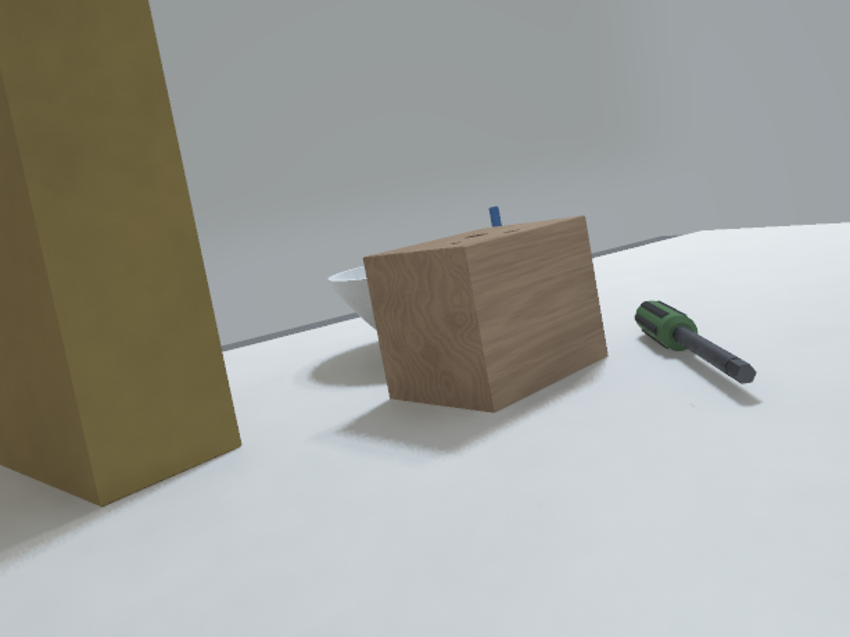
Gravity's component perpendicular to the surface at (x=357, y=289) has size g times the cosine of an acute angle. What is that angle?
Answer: 66 degrees
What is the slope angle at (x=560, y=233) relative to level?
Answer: 90 degrees
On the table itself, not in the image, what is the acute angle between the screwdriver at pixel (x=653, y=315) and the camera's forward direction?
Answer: 4 degrees
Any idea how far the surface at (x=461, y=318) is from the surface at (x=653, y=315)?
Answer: 116 mm
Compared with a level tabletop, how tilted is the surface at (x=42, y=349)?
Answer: 90 degrees
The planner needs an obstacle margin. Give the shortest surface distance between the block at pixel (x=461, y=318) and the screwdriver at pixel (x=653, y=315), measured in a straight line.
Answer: 23 mm
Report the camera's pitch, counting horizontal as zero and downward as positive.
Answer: 9 degrees
